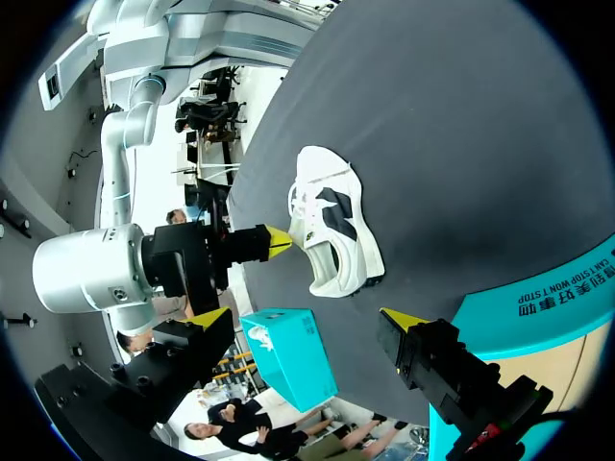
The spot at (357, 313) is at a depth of 39.0cm.
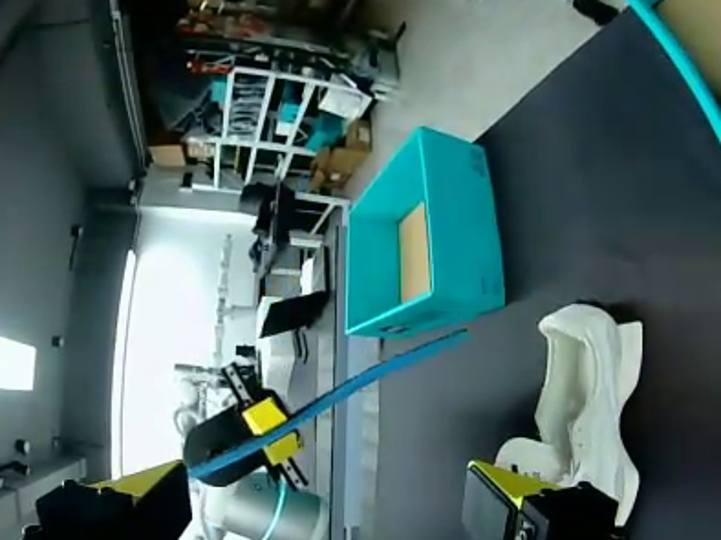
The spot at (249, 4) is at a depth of 285.5cm.
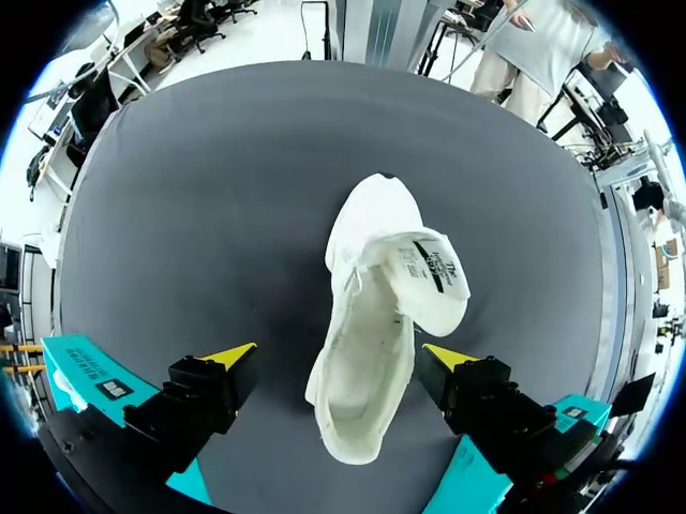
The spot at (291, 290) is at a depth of 25.8cm.
